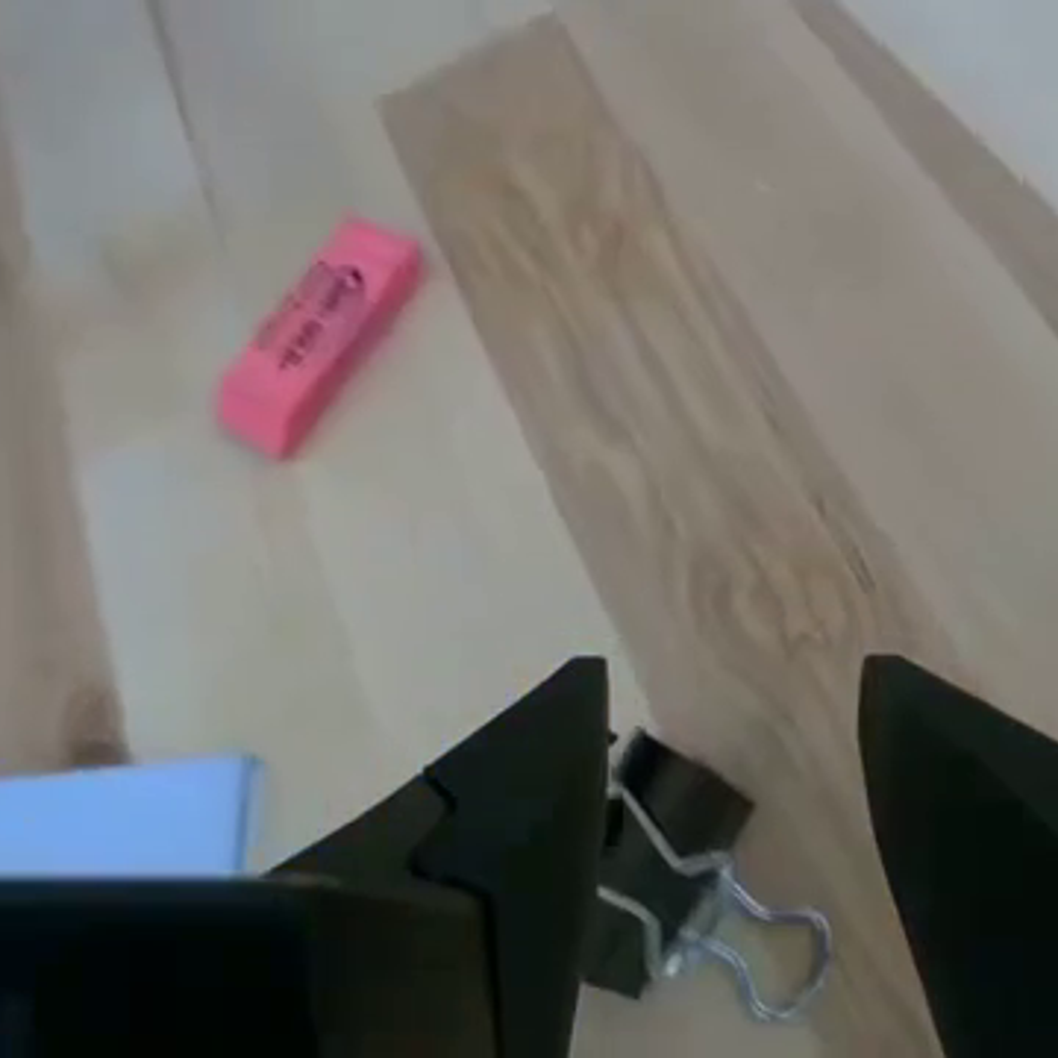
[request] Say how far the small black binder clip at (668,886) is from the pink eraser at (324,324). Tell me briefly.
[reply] Around 124 mm.
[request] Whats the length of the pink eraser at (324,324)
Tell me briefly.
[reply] 51 mm end to end.
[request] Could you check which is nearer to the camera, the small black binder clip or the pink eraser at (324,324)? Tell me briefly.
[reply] It looks like the small black binder clip is nearer.
